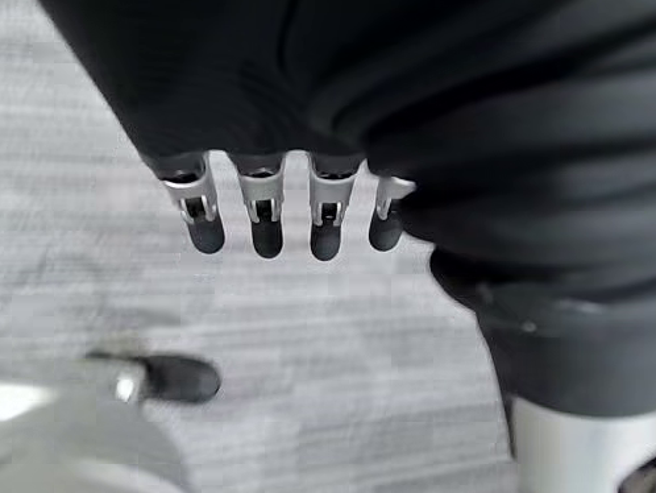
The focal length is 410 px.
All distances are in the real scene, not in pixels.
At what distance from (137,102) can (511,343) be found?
6.9 cm

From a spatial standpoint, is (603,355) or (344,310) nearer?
(603,355)

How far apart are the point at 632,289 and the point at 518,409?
0.104 ft

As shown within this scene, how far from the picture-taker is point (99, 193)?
21.31 inches

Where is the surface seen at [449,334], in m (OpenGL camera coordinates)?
(0.209, -0.151, -0.695)

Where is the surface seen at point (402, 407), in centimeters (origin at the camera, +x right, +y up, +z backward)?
(12.2, -26.4, -64.5)

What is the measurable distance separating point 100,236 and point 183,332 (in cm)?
16.4

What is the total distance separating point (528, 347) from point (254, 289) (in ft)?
1.799

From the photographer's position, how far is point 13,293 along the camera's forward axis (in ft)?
1.606

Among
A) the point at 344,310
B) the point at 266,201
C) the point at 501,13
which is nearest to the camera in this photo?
the point at 501,13

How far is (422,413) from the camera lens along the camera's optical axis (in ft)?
2.153

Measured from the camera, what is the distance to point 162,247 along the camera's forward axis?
0.557 meters

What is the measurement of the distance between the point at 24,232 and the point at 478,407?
0.732m

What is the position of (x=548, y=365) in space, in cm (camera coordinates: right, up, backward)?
(3.4, -1.8, -6.2)

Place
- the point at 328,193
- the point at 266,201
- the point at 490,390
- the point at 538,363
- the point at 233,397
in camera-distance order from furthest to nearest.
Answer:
1. the point at 490,390
2. the point at 233,397
3. the point at 266,201
4. the point at 328,193
5. the point at 538,363

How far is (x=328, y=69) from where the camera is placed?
0.167 ft

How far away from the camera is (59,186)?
527 millimetres

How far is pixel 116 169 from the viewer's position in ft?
1.816

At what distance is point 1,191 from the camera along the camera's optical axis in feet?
1.654

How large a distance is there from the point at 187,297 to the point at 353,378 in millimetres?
280

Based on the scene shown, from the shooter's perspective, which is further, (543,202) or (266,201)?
(266,201)

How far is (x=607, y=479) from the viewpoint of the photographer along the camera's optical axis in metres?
0.069

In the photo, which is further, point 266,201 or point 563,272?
point 266,201
